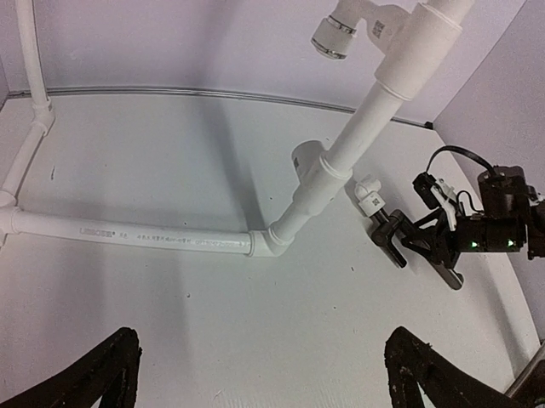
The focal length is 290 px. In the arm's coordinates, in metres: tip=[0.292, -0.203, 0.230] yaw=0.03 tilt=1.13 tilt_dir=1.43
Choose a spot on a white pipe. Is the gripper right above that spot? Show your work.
White pipe: pixel (38, 224)
Spot straight below the gripper: (192, 370)
Error right in the picture ~ -0.212 m
Error up in the picture ~ 0.125 m
Picture right, in the arm's axes = (cos(yaw), sin(yaw)) = (cos(0.03), sin(0.03)) = (1.000, 0.030)
Picture up, in the arm's axes = (-sin(yaw), cos(yaw)) = (-0.030, 1.000)
Move = error right * picture right + error up * picture up = -0.212 * (1.000, 0.030) + 0.125 * (-0.030, 1.000) = (-0.216, 0.119) m
Target = tip + move = (0.292, -0.203) + (-0.216, 0.119) = (0.076, -0.084) m
Distance to move = sqrt((-0.216)**2 + 0.119**2) = 0.247 m
Lined up (within 0.02 m)? 0.247 >= 0.02, so no
